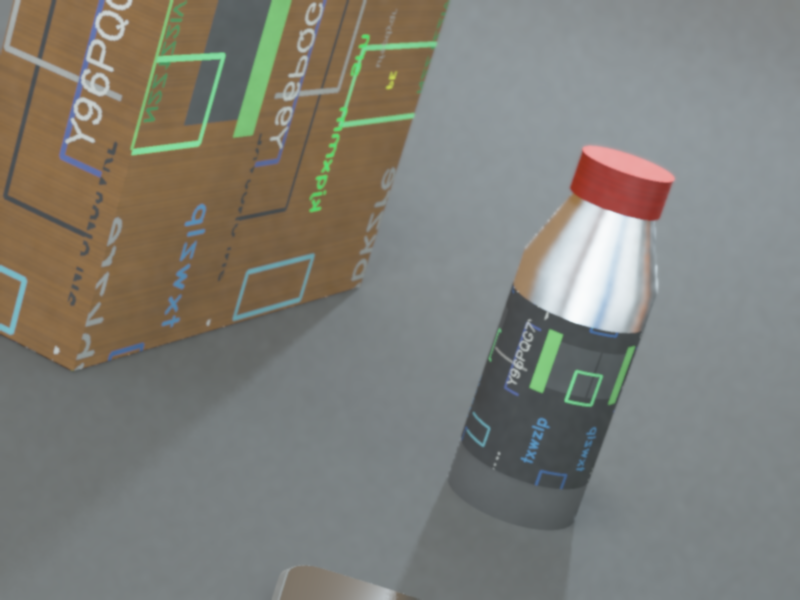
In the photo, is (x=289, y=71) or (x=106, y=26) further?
(x=289, y=71)

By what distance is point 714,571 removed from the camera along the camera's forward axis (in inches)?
24.47

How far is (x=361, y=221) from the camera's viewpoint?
2.517ft

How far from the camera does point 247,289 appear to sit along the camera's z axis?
0.702 m

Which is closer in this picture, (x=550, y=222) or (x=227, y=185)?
(x=550, y=222)

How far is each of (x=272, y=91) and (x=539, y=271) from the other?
12.6cm

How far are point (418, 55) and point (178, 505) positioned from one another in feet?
0.871

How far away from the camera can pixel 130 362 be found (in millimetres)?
639

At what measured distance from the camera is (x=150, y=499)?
546 millimetres

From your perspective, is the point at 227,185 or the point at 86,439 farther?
the point at 227,185

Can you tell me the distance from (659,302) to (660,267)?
0.068m

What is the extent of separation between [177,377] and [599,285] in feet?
0.491

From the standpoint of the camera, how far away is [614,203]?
0.583 metres

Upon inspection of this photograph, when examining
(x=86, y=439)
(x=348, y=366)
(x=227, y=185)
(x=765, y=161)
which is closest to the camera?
(x=86, y=439)

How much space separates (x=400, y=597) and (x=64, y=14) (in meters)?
0.216

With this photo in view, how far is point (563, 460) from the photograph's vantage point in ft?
1.977

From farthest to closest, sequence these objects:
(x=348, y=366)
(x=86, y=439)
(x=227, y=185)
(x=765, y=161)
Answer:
(x=765, y=161) → (x=348, y=366) → (x=227, y=185) → (x=86, y=439)

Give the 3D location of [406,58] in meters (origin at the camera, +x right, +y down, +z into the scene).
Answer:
(0.003, -0.094, 0.742)

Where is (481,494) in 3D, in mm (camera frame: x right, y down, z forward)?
(26, 62, 609)

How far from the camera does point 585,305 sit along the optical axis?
0.585 metres

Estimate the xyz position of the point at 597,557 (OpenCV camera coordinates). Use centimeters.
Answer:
(6.2, 8.1, 60.3)

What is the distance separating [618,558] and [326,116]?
7.93 inches

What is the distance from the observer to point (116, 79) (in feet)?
1.942
